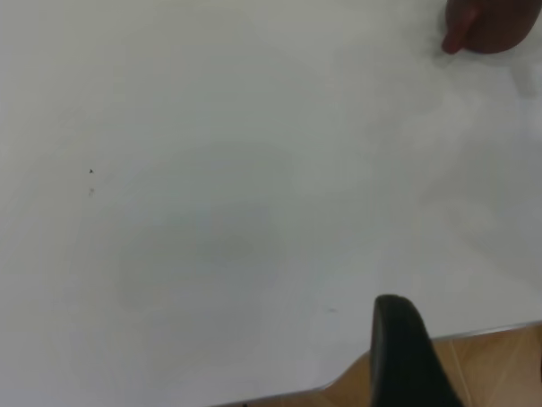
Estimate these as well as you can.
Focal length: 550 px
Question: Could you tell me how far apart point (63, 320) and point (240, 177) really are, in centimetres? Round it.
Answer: 20 centimetres

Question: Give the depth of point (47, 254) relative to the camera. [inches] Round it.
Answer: 20 inches

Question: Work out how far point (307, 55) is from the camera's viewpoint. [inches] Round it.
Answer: 24 inches

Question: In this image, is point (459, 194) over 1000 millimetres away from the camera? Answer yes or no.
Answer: no

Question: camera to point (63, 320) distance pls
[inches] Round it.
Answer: 19 inches

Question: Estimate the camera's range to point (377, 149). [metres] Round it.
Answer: 0.55 metres

